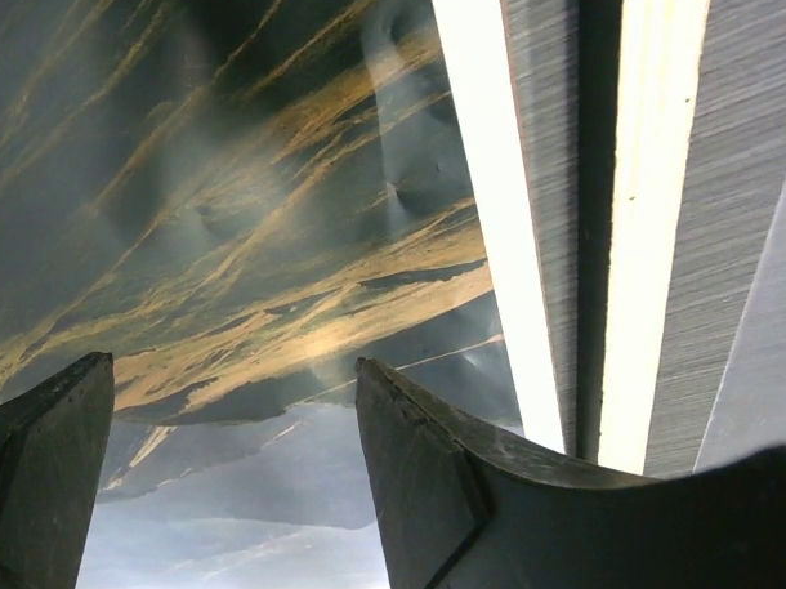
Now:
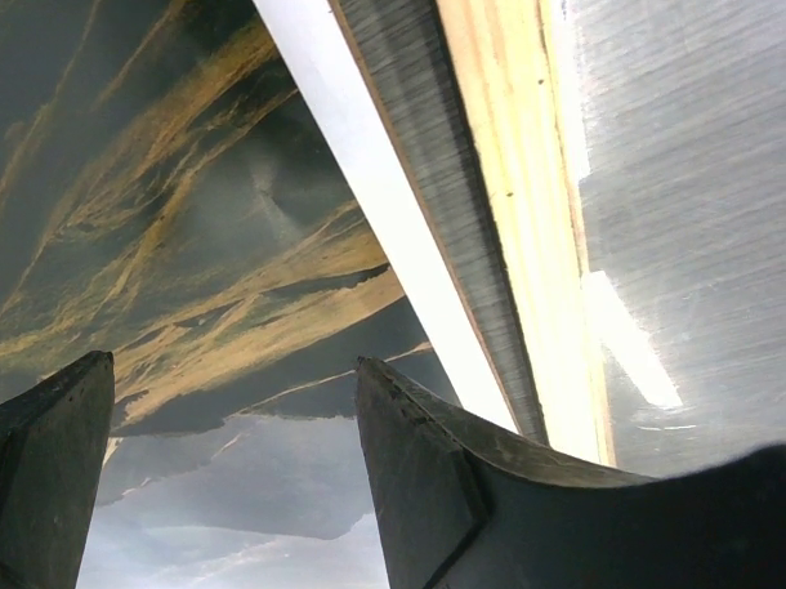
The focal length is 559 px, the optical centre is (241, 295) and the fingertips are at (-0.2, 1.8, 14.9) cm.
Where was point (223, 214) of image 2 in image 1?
[346, 204]
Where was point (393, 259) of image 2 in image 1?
[490, 255]
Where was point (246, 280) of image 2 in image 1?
[349, 269]
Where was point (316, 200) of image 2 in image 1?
[437, 195]
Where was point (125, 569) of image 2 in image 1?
[136, 565]
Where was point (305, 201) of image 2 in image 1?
[427, 196]
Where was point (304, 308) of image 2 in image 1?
[396, 299]
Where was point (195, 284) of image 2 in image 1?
[297, 271]
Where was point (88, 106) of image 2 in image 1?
[243, 91]
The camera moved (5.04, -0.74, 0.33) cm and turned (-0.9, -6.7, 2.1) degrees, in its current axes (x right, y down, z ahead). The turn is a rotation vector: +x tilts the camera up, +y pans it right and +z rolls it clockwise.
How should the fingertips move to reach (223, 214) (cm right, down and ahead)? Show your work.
In image 1: (346, 204)
Lens distortion: small
With the camera's turn undone = (346, 204) rotated by (0.9, 6.7, -2.1) degrees = (412, 187)
Parallax in x = 412 − 223 = 189 px
Pixels from centre = 412 − 241 = 171 px
Depth = (focal length × move right − pixels from centre × move ahead) ÷ parallax = (559 × 5.04 − 171 × 0.33) ÷ 189 = (2817.36 − 56.43) ÷ 189 = 2760.93 ÷ 189 = 14.6 cm
Right of the camera = (x − centre x) × depth ÷ focal length = (223 − 241) × 14.6 ÷ 559 = -0.5 cm
Down from the camera = (y − centre y) × depth ÷ focal length = (214 − 295) × 14.6 ÷ 559 = -2.1 cm
Offset = (right, down, depth) − fingertips = (-0.5, -2.1, 14.6) − (-0.2, 1.8, 14.9) = (-0.3, -3.9, -0.3) cm
Would the fingertips close on that exact spot? no
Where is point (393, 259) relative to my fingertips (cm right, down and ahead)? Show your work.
In image 1: (490, 255)
Lens distortion: small
With the camera's turn undone = (490, 255) rotated by (0.9, 6.7, -2.1) degrees = (572, 232)
Parallax in x = 572 − 393 = 179 px
Pixels from centre = 572 − 241 = 331 px
Depth = (focal length × move right − pixels from centre × move ahead) ÷ parallax = (559 × 5.04 − 331 × 0.33) ÷ 179 = (2817.36 − 109.23) ÷ 179 = 2708.13 ÷ 179 = 15.1 cm
Right of the camera = (x − centre x) × depth ÷ focal length = (393 − 241) × 15.1 ÷ 559 = 4.1 cm
Down from the camera = (y − centre y) × depth ÷ focal length = (259 − 295) × 15.1 ÷ 559 = -1.0 cm
Offset = (right, down, depth) − fingertips = (4.1, -1.0, 15.1) − (-0.2, 1.8, 14.9) = (4.3, -2.8, 0.2) cm
Would the fingertips close on that exact spot? no
